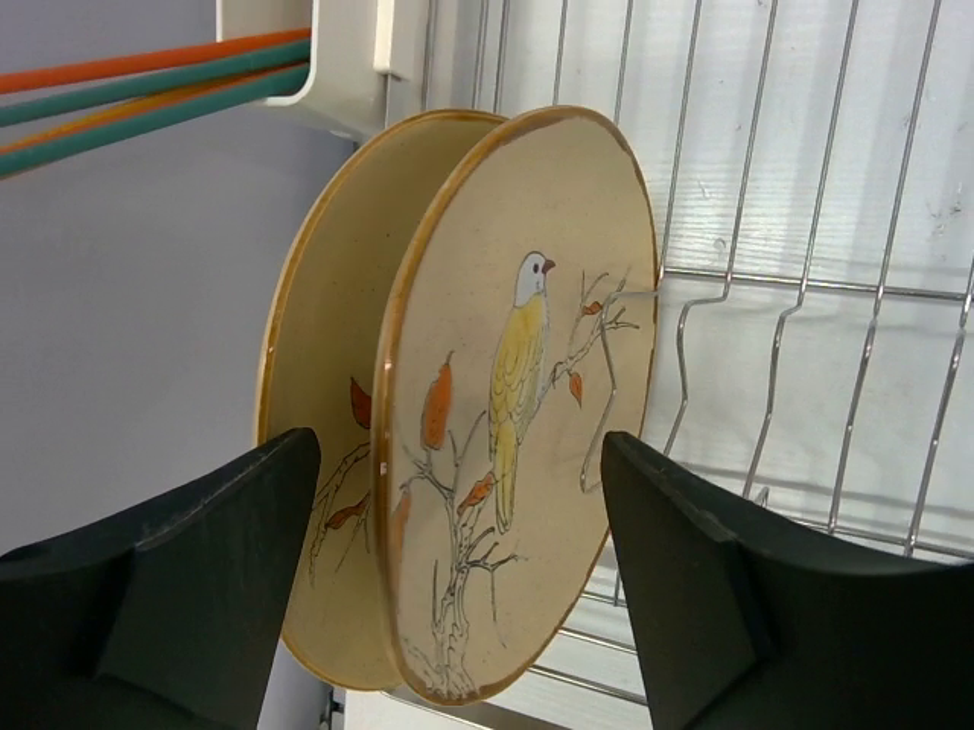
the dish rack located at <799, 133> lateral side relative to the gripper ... right
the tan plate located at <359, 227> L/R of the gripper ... left
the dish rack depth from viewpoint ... 0.271 m
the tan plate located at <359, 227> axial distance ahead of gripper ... 0.042 m
